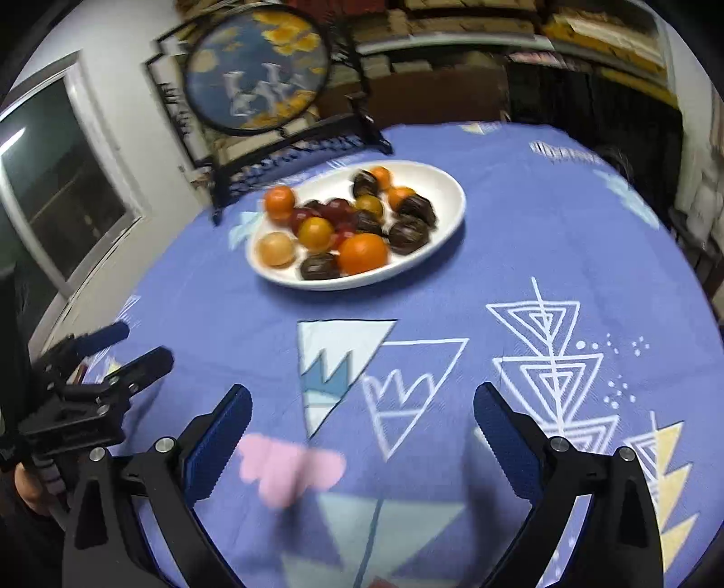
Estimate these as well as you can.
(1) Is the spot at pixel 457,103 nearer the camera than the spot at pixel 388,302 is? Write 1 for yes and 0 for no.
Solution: 0
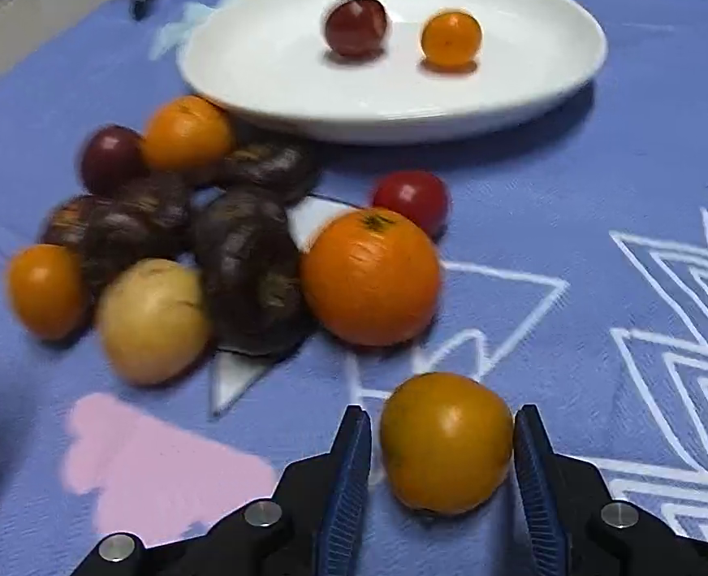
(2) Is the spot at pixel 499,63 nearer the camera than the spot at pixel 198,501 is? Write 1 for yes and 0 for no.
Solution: 0
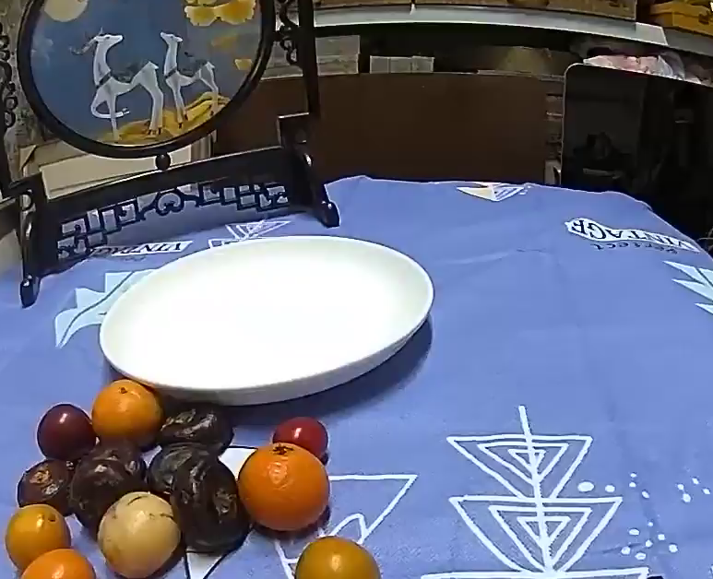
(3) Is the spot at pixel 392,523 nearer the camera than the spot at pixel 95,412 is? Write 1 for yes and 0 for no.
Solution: 1
